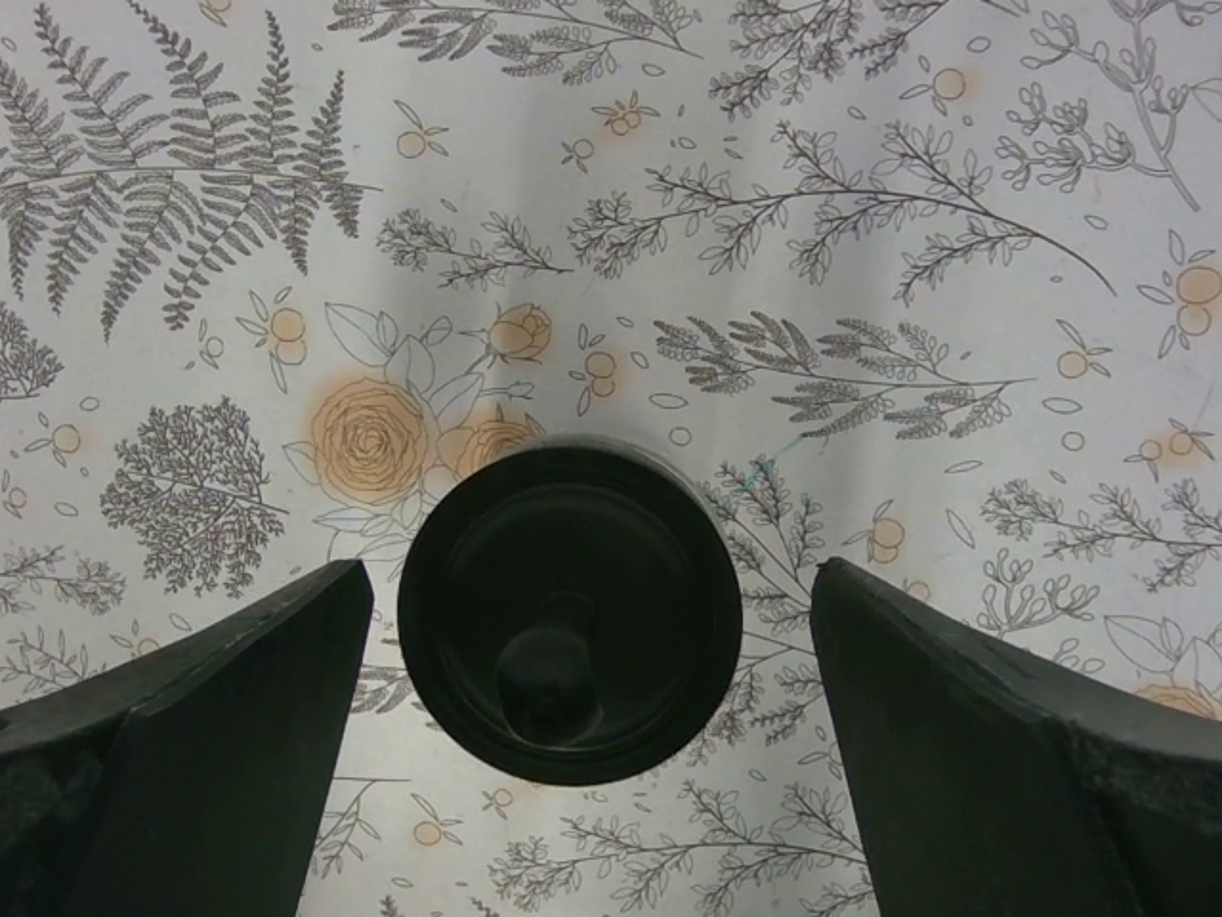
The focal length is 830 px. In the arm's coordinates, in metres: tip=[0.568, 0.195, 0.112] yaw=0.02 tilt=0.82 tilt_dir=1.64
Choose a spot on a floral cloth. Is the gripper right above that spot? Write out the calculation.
Floral cloth: at (934, 256)
Where the gripper would land: (585, 569)
Gap right in the image ≈ 0.097 m
Gap up in the image ≈ 0.075 m
Image right, in the arm's axes = (cos(yaw), sin(yaw)) = (cos(0.02), sin(0.02)) = (1.000, 0.020)
Image up, in the arm's axes = (-sin(yaw), cos(yaw)) = (-0.020, 1.000)
Move = gap right × image right + gap up × image up = 0.097 × (1.000, 0.020) + 0.075 × (-0.020, 1.000) = (0.096, 0.077) m
New position = tip + move = (0.568, 0.195) + (0.096, 0.077) = (0.664, 0.272) m
Length of the move = √(0.096² + 0.077²) = 0.123 m
Lined up (within 0.02 m)? 0.123 ≥ 0.02, so no
